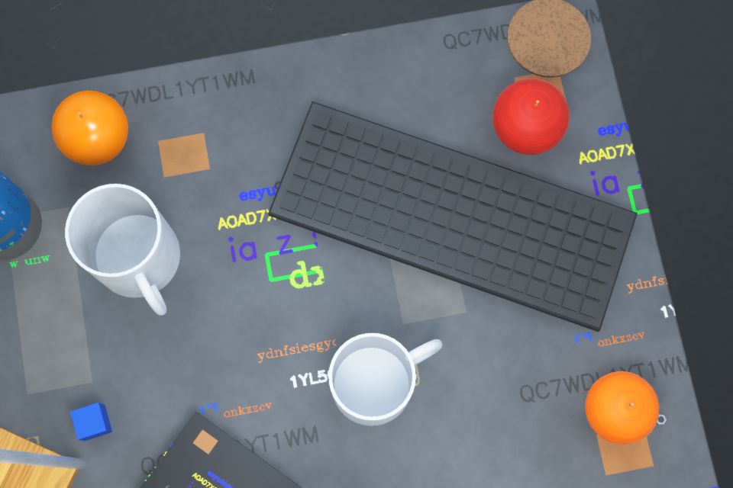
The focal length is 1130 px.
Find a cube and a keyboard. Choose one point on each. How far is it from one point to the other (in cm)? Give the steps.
Cube: pixel (91, 422), depth: about 109.7 cm
Keyboard: pixel (454, 216), depth: about 115.5 cm
Gap across the image: about 41.2 cm
Depth gap = 115.5 - 109.7 = 5.8 cm
Distance = sqrt(gap across the image^2 + depth gap^2) = sqrt(41.2^2 + 5.8^2) = 41.6 cm
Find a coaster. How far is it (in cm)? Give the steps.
Position in the image: (549, 37)
Edges: (507, 38), (590, 38)
Span in pixels = 590 - 507 = 83 px
Real span: about 9.0 cm
Distance = focal length * real span / span in pixels = 1130 * 9.0 / 83 = 122.5 cm
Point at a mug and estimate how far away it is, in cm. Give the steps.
Position in the image: (123, 242)
Edges: (106, 285), (150, 199)
Span in pixels = sqrt((150 - 106)^2 + (285 - 199)^2) = 97 px
Real span: about 9.2 cm
Distance = focal length * real span / span in pixels = 1130 * 9.2 / 97 = 107.2 cm
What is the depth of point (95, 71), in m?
1.967
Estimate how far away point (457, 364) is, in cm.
113.9
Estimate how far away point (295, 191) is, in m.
1.160
